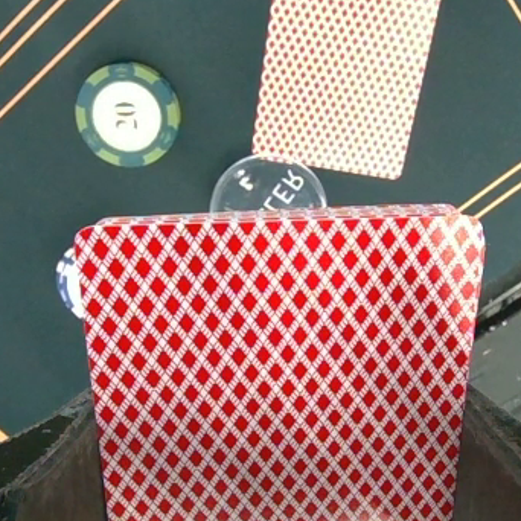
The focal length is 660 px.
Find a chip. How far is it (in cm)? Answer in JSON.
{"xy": [128, 105], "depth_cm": 25.7}
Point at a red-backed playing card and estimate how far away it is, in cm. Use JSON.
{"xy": [281, 323], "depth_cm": 10.3}
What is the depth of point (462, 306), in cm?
10.6
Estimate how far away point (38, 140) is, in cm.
27.0
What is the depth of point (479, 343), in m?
0.31
